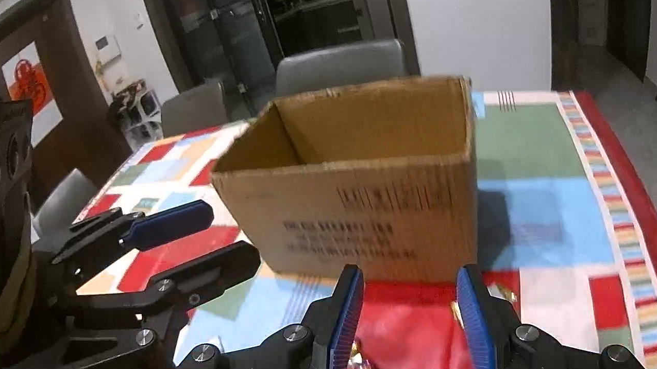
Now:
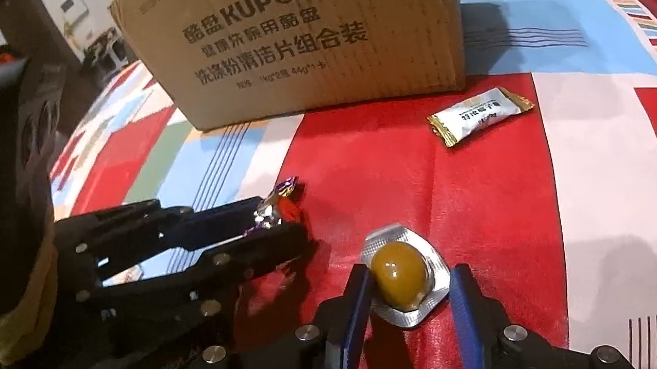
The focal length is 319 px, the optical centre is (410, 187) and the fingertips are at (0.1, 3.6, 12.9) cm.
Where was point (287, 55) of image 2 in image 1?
[362, 255]
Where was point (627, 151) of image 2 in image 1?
[572, 326]
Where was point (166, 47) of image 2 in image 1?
[264, 224]
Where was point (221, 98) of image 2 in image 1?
[302, 261]
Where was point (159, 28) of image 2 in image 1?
[261, 212]
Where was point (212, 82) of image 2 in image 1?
[298, 252]
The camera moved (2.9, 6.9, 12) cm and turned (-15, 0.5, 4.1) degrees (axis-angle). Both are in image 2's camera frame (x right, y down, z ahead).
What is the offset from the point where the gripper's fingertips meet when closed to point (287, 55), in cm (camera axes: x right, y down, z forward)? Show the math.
In image 1: (362, 255)
Lens distortion: too large to triangulate
Depth by eye ≈ 16.9 cm
Right of the camera ≈ -7.3 cm
Down from the camera ≈ -7.9 cm
From the fingertips = (right, down, depth) - fingertips = (-7.3, -7.9, 16.9) - (0.1, 3.6, 12.9) = (-7.4, -11.5, 4.0) cm
Between the fingers? no
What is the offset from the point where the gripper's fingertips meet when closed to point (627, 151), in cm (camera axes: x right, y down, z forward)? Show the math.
In image 1: (572, 326)
Lens distortion: too large to triangulate
Depth by eye ≈ 14.2 cm
Right of the camera ≈ 11.7 cm
Down from the camera ≈ -1.9 cm
From the fingertips = (right, down, depth) - fingertips = (11.7, -1.9, 14.2) - (0.1, 3.6, 12.9) = (11.6, -5.5, 1.3) cm
Between the fingers? no
